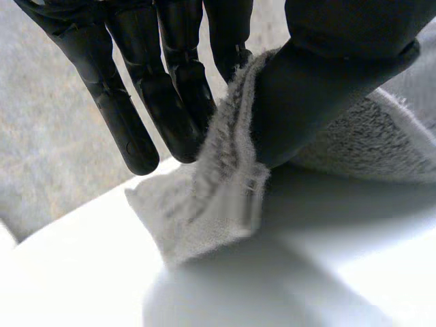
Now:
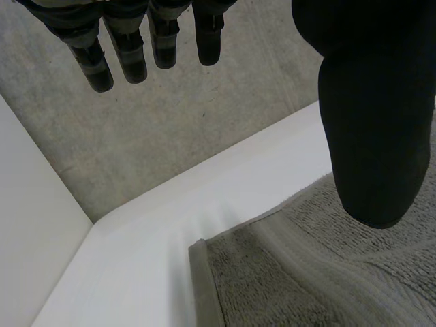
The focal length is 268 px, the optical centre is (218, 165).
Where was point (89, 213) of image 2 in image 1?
[15, 230]
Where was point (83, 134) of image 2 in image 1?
[8, 135]
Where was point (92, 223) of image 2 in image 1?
[20, 240]
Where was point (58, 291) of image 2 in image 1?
out of view
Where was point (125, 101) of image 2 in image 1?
[61, 97]
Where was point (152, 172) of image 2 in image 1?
[94, 180]
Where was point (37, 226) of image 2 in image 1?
out of view
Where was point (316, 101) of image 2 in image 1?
hidden
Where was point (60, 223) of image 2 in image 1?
out of view
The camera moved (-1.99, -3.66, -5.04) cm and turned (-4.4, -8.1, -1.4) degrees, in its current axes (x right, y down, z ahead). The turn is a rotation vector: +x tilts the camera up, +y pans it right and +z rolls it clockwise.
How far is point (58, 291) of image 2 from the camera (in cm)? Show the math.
In image 1: out of view, so can't triangulate
Estimated depth ≈ 39.6 cm
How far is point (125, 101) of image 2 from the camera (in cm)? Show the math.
In image 1: (61, 97)
Lens distortion: small
Without the rotation = (61, 97) rotated by (4.4, 8.1, 1.4) degrees = (107, 77)
Parallax in y = 77 - 101 = -24 px
Pixels from centre = 77 - 165 = -88 px
Depth = (focal length · move down - pixels from centre · move ahead) / parallax = (268 · (-3.66) - (-88) · (-5.04)) / (-24) = (-980.88 - 443.52) / (-24) = -1424.4 / (-24) = 59.4 cm
